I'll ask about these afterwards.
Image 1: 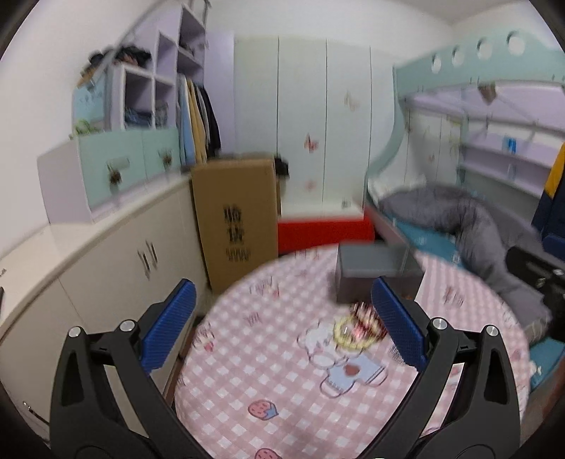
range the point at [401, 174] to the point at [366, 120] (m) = 0.59
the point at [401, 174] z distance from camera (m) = 1.76
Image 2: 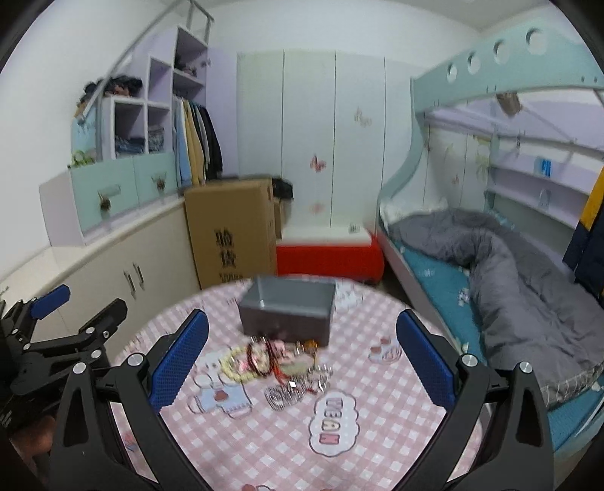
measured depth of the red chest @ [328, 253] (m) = 1.58
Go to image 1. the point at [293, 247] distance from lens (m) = 1.62
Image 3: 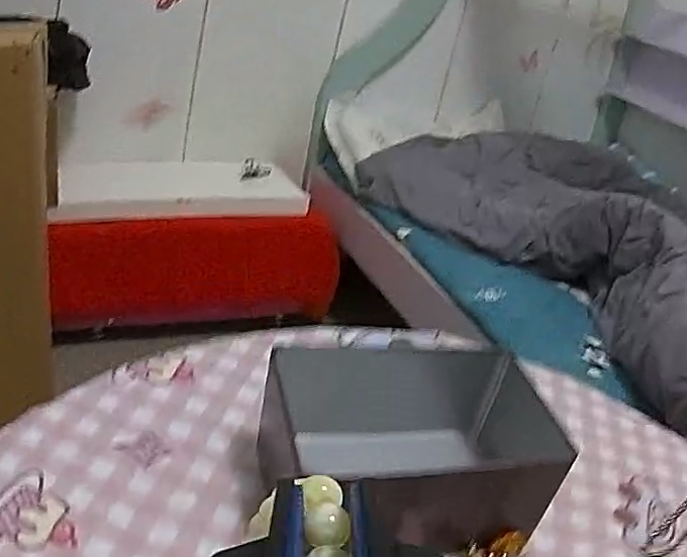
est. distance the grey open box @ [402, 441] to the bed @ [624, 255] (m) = 1.00
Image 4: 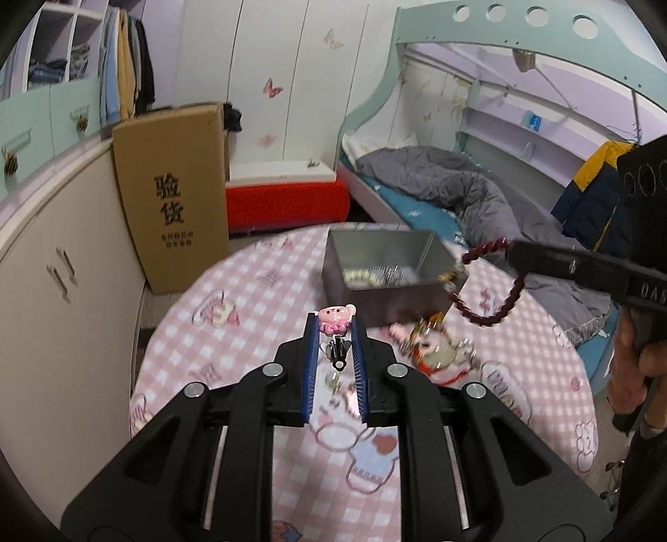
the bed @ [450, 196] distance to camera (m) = 1.20
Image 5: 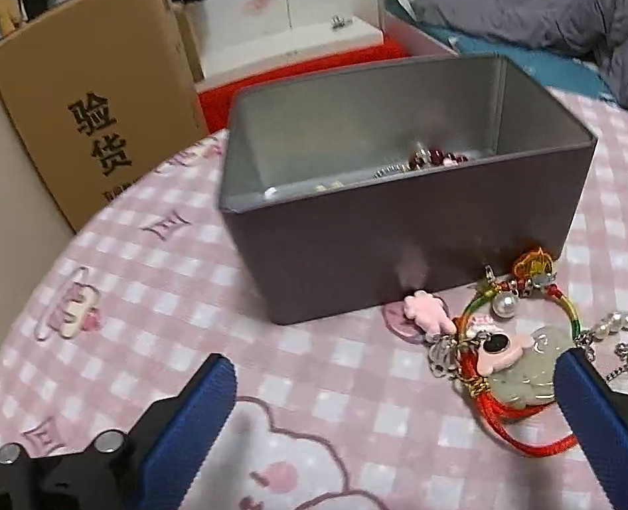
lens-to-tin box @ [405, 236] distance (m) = 0.15
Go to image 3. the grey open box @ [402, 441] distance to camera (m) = 0.37
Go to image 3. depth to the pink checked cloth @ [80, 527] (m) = 0.26
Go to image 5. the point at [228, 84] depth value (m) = 1.24
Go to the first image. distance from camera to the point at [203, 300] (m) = 1.24
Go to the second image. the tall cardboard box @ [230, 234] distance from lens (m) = 1.18
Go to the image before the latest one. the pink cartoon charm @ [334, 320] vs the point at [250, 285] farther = point at [250, 285]
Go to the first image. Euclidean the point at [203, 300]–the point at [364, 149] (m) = 1.68
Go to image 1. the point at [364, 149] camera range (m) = 1.70
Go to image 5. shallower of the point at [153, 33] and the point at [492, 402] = point at [492, 402]
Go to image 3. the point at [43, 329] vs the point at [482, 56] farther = point at [482, 56]
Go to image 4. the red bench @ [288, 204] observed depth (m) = 1.45
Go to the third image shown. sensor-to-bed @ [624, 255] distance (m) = 1.20
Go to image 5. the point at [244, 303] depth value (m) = 0.19
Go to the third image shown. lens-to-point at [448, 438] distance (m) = 0.38
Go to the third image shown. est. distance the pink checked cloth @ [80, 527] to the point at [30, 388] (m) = 0.96
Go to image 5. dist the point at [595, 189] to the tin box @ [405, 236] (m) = 0.14
